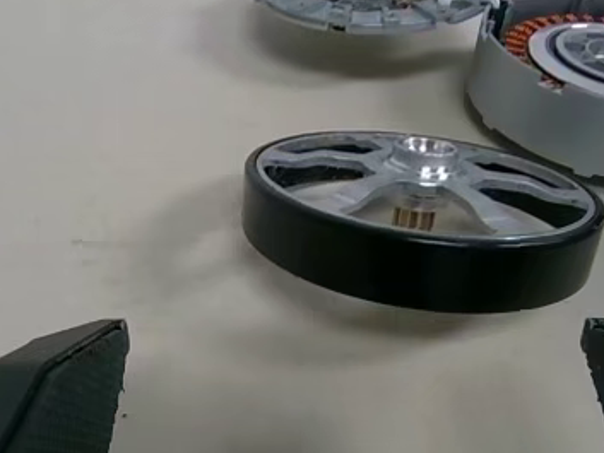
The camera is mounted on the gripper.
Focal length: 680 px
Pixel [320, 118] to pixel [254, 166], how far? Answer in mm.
78
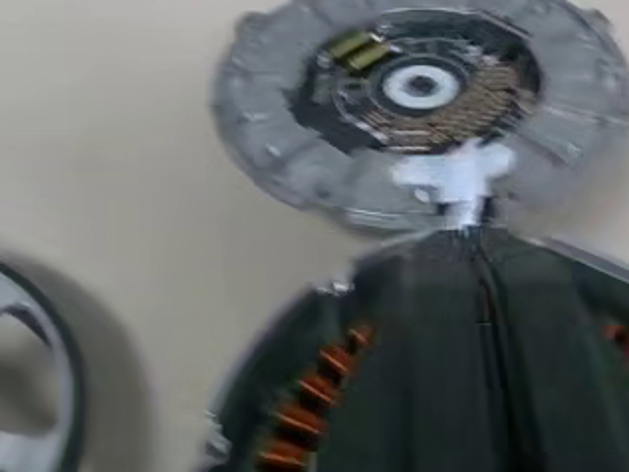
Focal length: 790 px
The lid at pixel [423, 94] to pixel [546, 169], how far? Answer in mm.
37
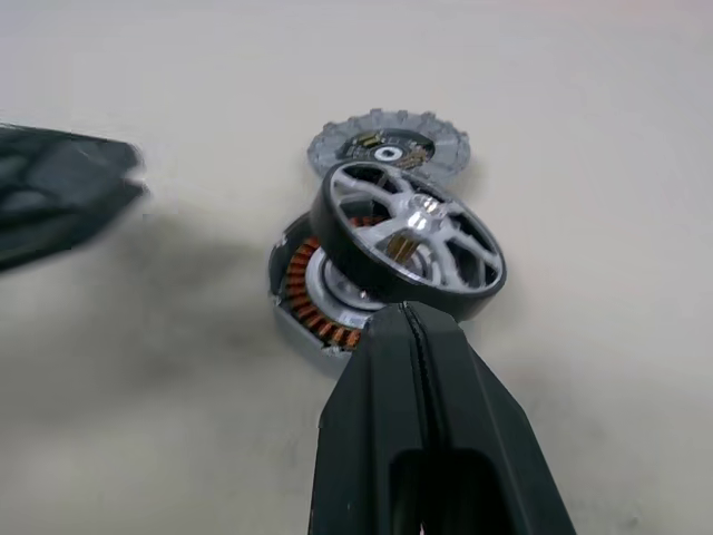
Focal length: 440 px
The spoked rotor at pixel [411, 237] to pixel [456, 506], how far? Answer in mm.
133
